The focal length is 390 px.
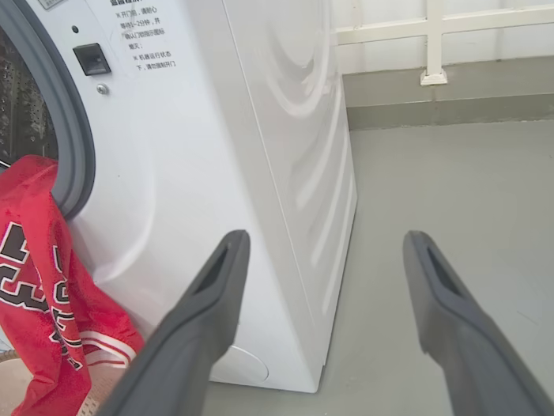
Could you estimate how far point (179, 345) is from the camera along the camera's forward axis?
7.1cm

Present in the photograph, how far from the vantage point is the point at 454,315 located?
0.228ft

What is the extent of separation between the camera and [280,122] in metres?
0.364

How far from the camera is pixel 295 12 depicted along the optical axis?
397 mm

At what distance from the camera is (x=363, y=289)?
61.2cm

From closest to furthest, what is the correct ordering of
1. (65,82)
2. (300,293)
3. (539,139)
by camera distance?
(65,82) < (300,293) < (539,139)

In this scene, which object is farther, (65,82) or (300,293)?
(300,293)

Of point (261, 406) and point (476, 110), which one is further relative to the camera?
point (476, 110)

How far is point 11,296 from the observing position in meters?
0.429

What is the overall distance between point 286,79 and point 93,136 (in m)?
0.180

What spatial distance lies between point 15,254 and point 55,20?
0.262 meters

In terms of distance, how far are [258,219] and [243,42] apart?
0.140 m

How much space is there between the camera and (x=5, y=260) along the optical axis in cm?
42.4

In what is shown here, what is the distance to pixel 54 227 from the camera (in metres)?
0.395

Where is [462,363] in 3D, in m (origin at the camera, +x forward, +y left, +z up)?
(0.064, -0.031, -0.026)

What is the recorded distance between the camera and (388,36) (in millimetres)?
888

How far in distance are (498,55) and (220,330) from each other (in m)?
1.138

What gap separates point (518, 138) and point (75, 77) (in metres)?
0.866

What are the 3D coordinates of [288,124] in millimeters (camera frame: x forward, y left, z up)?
(385, -12, 84)

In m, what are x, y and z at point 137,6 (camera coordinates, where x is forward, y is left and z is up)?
(0.228, 0.083, 0.120)

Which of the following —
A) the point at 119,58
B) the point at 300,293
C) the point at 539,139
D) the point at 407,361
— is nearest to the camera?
the point at 119,58

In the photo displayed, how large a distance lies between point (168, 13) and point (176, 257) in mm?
220
